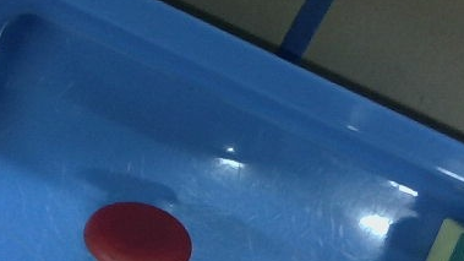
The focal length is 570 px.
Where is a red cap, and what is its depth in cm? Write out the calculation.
Pixel: (136, 240)
Endpoints: (86, 242), (190, 242)
Size in the image = 190 - 86 = 104 px
Actual size ≈ 3.6 cm
Distance = focal length × actual size / size in the image = 570 × 3.6 / 104 = 19.7 cm
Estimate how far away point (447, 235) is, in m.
0.231
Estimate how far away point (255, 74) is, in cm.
19.9
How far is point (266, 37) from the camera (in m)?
0.228
